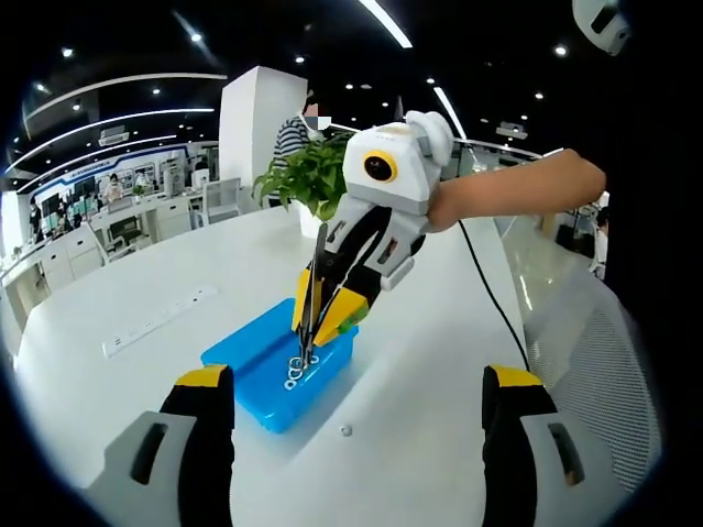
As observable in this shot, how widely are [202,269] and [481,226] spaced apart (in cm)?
121.6

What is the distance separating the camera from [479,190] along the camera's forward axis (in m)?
0.21

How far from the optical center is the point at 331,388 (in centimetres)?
25.0

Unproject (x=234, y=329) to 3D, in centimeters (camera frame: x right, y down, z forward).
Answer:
(-19.0, 10.7, 33.4)

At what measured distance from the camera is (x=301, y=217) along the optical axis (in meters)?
0.76

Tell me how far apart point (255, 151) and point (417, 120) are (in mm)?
3229

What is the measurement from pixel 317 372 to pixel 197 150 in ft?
20.74

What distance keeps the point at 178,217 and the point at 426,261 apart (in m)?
2.53

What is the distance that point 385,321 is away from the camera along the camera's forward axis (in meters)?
0.38

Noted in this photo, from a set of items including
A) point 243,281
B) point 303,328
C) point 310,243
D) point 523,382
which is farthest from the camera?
point 310,243

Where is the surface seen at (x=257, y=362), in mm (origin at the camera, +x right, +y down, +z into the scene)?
(-126, 133, 275)

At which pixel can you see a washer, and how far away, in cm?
[345,430], 19.7 cm

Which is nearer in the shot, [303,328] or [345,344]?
[303,328]

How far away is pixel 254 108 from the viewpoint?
246.0 cm

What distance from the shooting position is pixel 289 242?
2.355ft

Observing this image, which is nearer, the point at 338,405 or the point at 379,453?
the point at 379,453

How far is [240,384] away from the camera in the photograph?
0.24 meters

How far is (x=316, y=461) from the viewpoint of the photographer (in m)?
0.16
